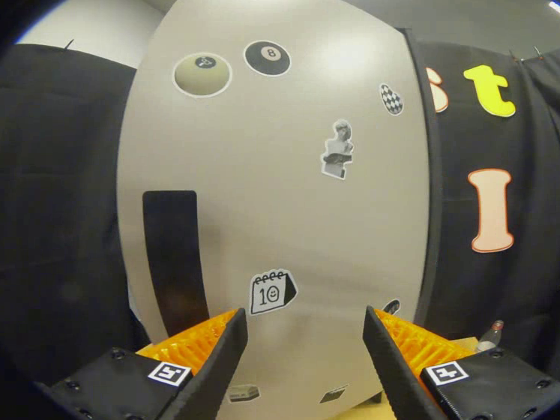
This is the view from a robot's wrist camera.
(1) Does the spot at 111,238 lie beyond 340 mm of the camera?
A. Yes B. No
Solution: A
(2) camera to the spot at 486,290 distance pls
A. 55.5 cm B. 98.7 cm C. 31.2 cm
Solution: A
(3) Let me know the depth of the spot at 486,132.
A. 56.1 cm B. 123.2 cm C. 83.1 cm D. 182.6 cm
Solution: A
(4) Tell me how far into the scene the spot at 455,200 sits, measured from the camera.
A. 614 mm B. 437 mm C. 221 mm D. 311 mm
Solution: A
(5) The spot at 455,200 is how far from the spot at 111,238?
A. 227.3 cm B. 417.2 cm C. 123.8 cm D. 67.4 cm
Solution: C
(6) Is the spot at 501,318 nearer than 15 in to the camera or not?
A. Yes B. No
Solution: B
